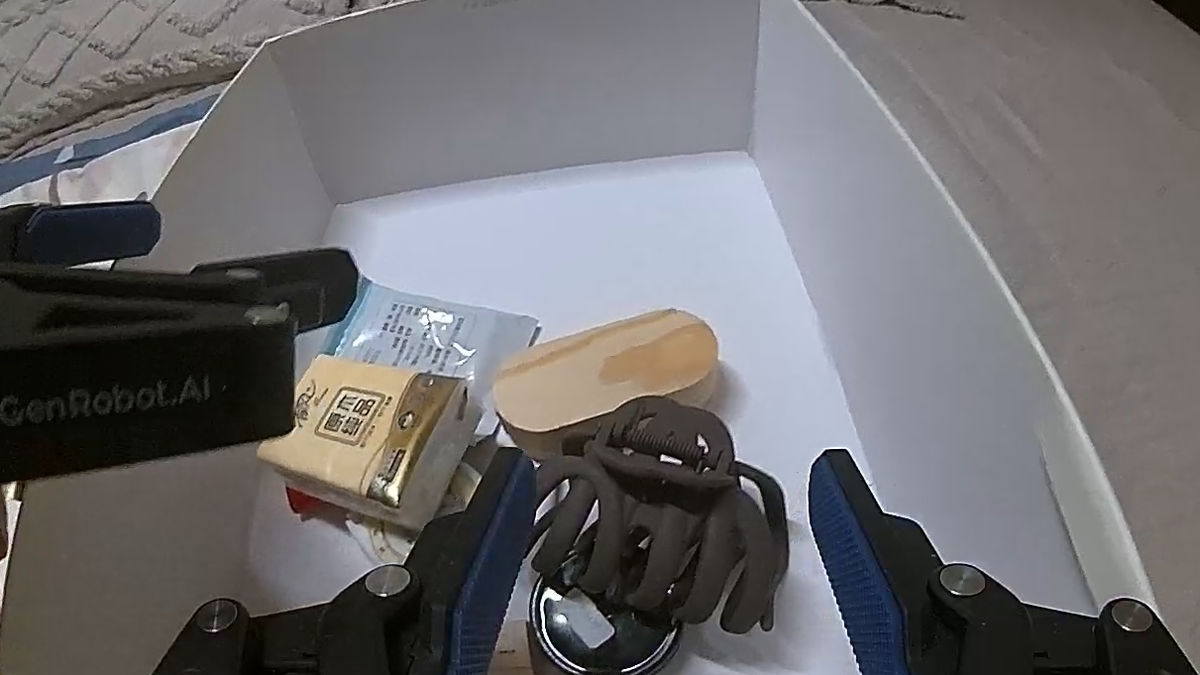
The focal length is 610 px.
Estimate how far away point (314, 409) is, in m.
0.19
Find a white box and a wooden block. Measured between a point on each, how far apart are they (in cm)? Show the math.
White box: at (579, 150), depth: about 32.8 cm
Wooden block: at (557, 387), depth: about 21.7 cm
Gap in the image plane: about 11.6 cm
Depth gap = 32.8 - 21.7 = 11.1 cm
Distance = sqrt(gap in the image plane^2 + depth gap^2) = sqrt(11.6^2 + 11.1^2) = 16.1 cm
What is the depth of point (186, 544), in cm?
15.2
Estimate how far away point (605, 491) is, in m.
0.17
